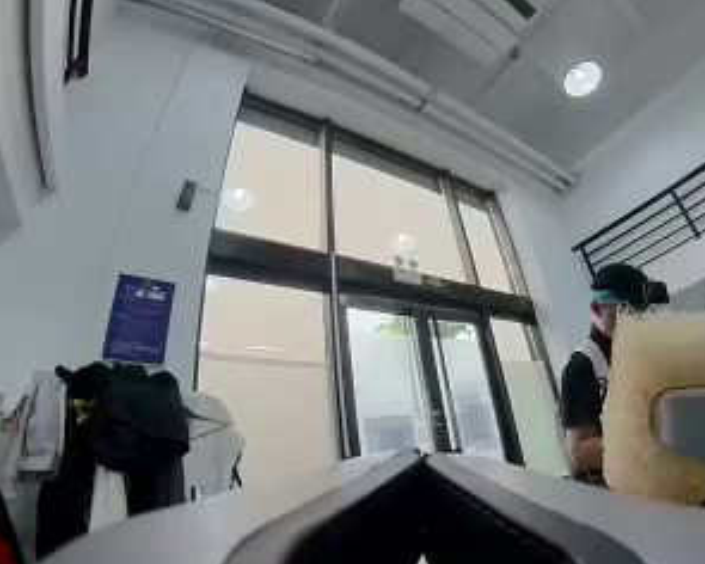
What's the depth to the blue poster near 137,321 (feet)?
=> 5.7
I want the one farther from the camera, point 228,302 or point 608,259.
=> point 608,259
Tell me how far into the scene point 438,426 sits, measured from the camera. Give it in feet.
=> 8.7
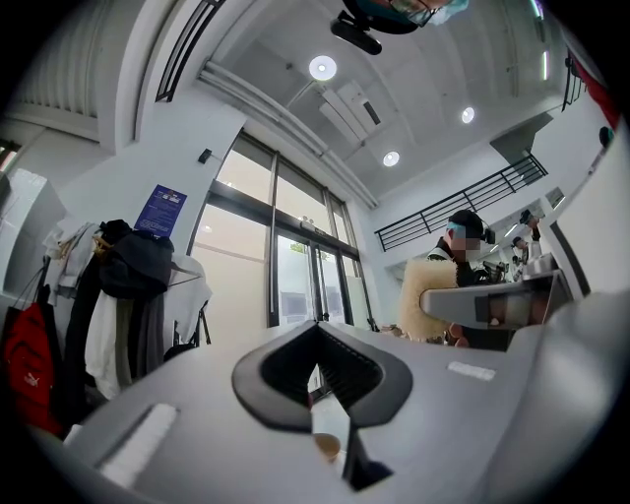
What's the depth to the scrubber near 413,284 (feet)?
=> 0.5
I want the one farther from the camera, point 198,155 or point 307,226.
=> point 307,226
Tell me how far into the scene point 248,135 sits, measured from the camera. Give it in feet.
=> 8.2
